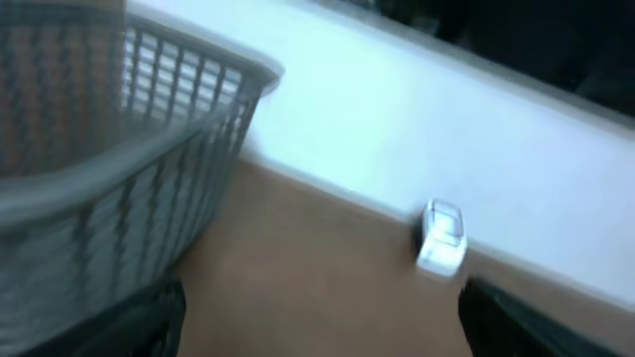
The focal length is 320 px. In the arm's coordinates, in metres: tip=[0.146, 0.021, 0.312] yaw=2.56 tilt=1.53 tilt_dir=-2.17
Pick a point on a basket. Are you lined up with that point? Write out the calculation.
Basket: at (100, 169)
Going straight down, the gripper lands: below the image
Offset right in the image: about -0.110 m
Offset up in the image: about 0.086 m
Image right, in the arm's axes = (cos(yaw), sin(yaw)) = (cos(2.56), sin(2.56)) = (-0.836, 0.549)
Image up, in the arm's axes = (-sin(yaw), cos(yaw)) = (-0.549, -0.836)
Move = offset right * image right + offset up * image up = -0.110 * (-0.836, 0.549) + 0.086 * (-0.549, -0.836) = (0.045, -0.132) m
Goal = tip + move = (0.146, 0.021) + (0.045, -0.132) = (0.191, -0.111) m
Length of the move = sqrt(0.045^2 + (-0.132)^2) = 0.139 m
Lined up (within 0.02 m)? 0.139 >= 0.02, so no
